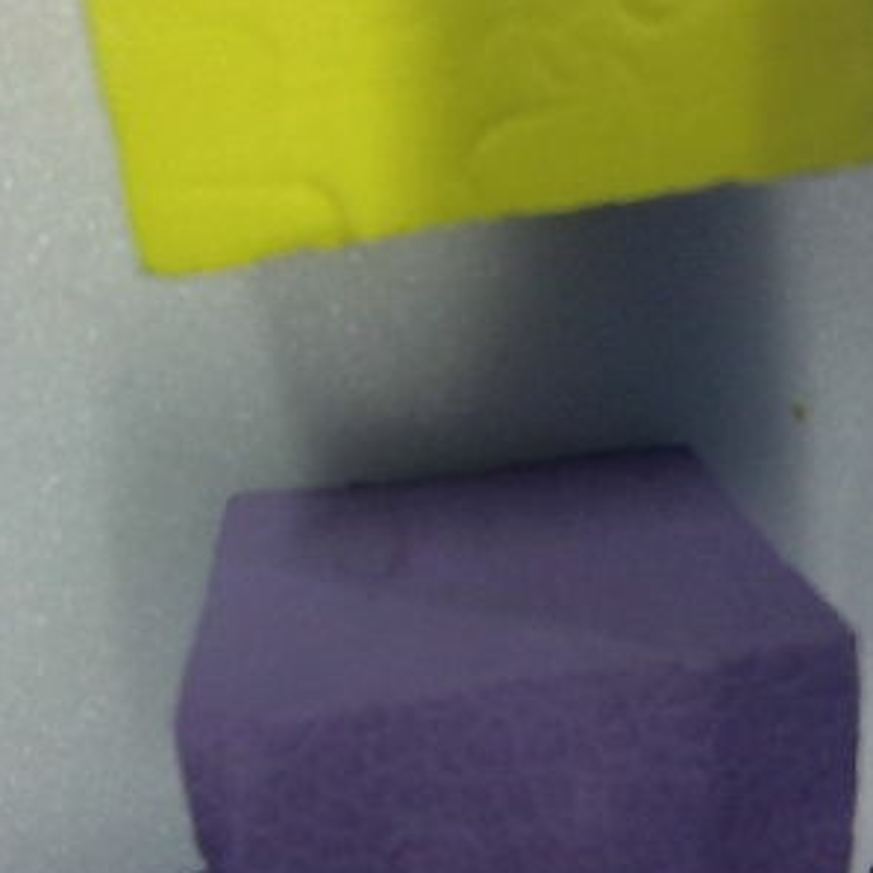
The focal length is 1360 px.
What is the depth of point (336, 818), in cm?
12.3
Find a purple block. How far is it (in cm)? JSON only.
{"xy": [527, 827], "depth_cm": 12.5}
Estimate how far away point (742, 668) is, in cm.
12.3
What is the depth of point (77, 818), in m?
0.197
